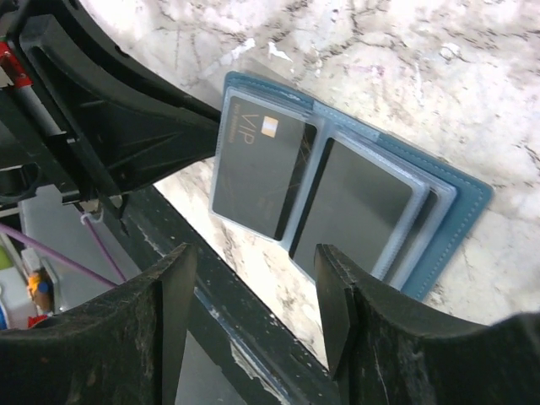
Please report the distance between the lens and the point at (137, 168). 22.1 cm
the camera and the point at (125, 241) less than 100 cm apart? yes
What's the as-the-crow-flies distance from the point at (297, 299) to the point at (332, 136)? 12.9 cm
